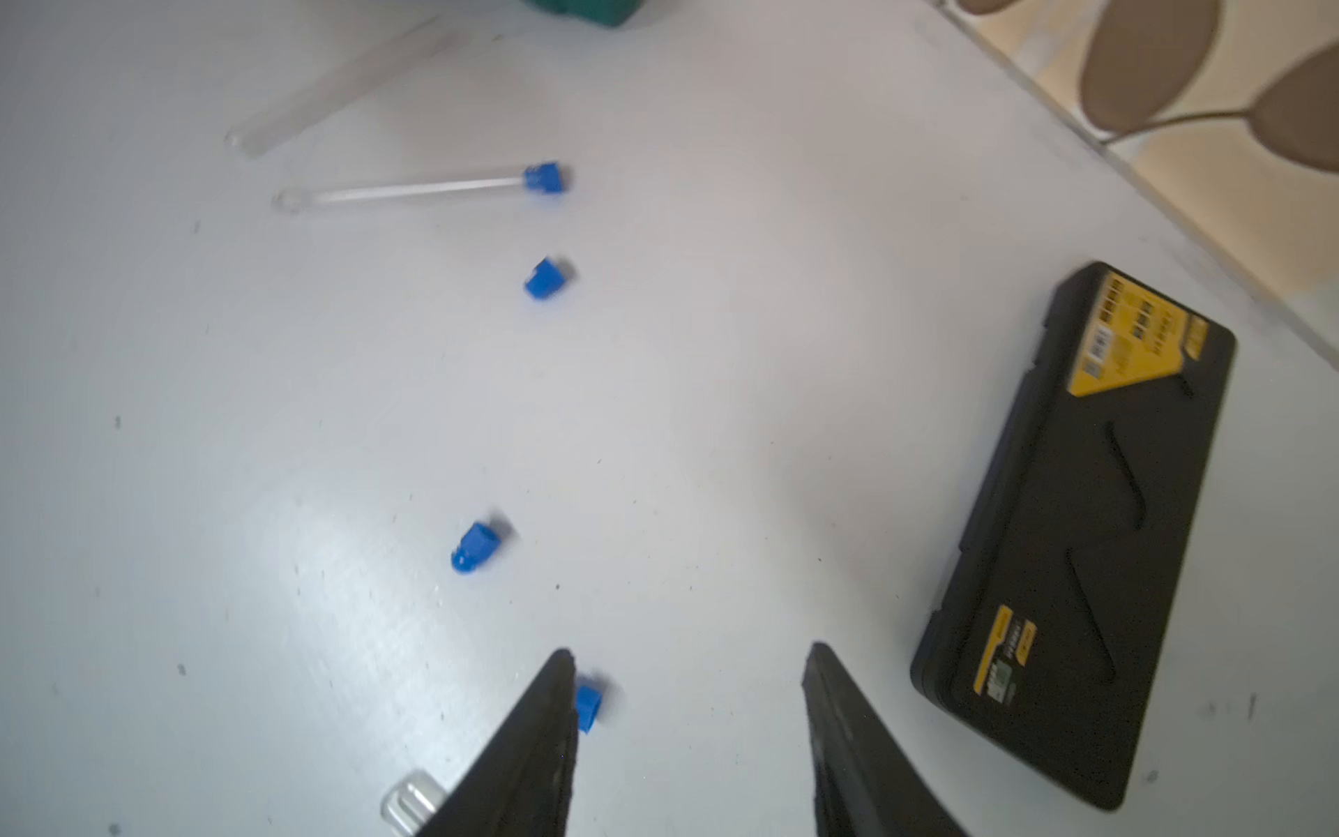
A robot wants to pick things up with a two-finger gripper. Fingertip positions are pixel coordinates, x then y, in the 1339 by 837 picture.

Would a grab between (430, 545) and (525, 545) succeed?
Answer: No

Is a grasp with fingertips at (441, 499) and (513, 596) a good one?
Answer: Yes

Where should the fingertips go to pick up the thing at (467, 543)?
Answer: [[451, 520], [497, 578]]

